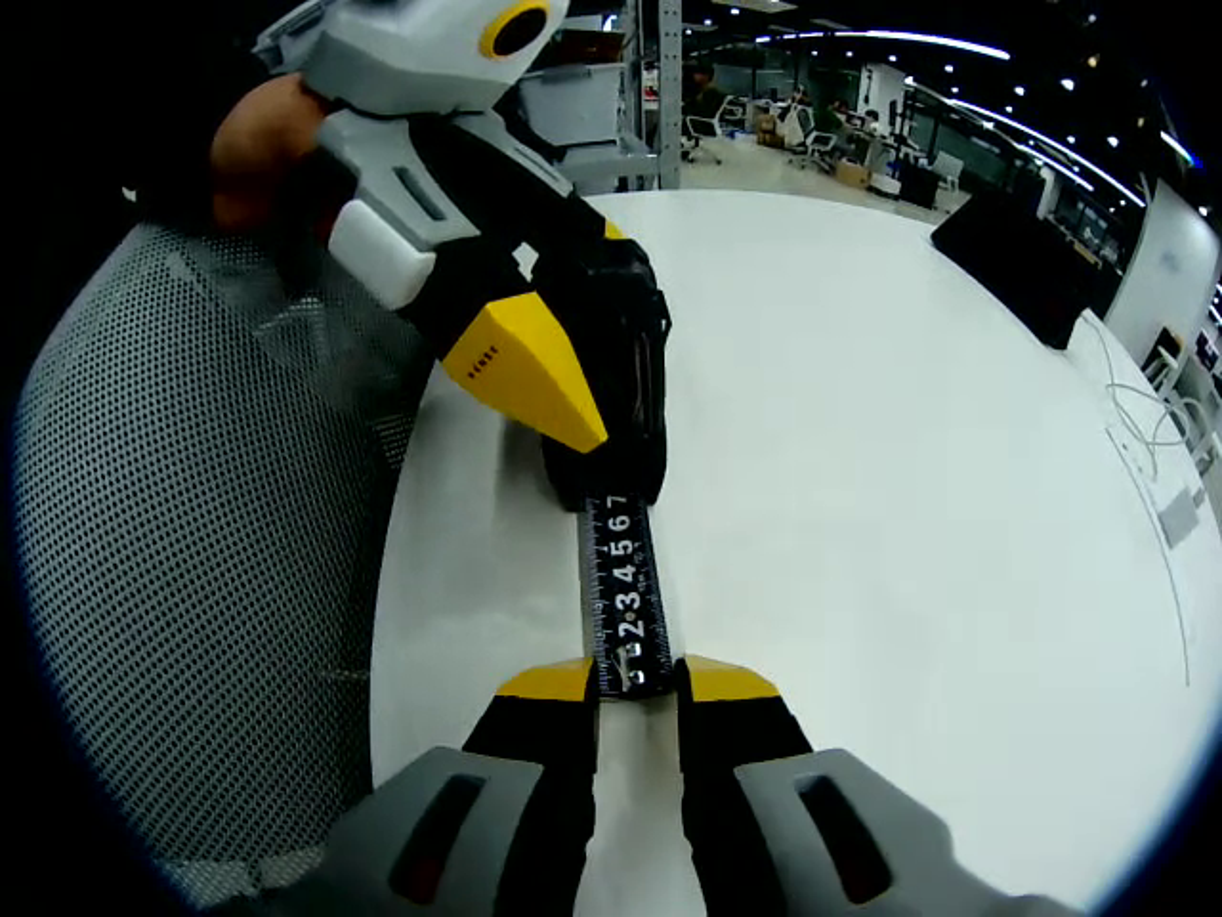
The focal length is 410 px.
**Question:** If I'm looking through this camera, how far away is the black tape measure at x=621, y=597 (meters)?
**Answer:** 0.130

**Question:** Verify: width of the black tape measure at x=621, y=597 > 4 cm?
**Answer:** Nope.

